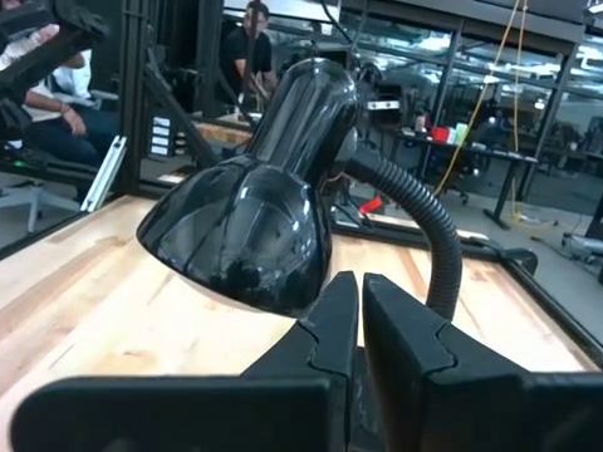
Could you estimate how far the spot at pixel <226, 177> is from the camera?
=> 0.252 m
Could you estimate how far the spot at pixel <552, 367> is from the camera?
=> 0.464 m
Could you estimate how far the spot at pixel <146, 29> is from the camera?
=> 0.690 m
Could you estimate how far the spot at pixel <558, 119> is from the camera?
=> 4.311 m
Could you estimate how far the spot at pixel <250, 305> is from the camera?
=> 0.233 m
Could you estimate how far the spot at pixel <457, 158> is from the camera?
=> 4.594 m
